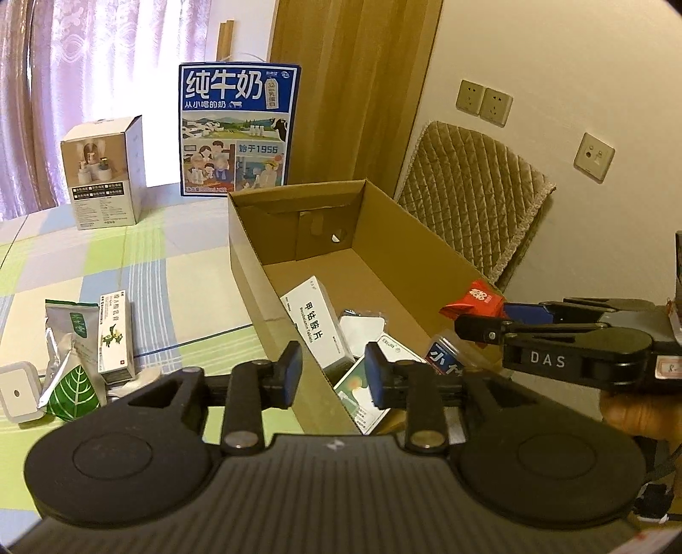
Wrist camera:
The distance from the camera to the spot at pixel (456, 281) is 35 cm.
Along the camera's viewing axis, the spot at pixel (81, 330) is 27 cm out.
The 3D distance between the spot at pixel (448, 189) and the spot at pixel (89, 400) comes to 86 cm.
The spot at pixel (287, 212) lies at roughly 43 cm from the camera.
